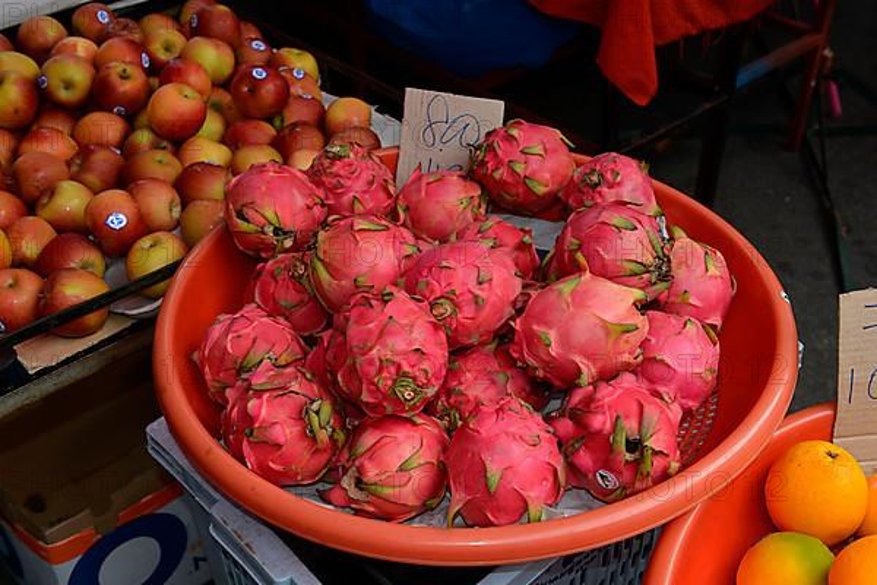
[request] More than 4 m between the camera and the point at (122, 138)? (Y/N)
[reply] N
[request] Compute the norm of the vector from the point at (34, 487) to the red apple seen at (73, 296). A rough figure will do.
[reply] about 0.2 m
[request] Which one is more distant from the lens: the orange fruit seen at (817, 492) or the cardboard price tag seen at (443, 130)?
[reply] the cardboard price tag
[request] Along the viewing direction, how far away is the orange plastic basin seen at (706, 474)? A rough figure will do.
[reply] about 1.0 m
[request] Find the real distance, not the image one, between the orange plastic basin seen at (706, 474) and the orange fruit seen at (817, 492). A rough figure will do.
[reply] about 0.1 m
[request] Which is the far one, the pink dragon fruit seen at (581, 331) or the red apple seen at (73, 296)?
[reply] the red apple
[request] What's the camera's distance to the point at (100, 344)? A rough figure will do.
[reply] about 1.3 m
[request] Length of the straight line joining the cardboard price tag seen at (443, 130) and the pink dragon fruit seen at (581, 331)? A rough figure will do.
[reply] about 0.3 m
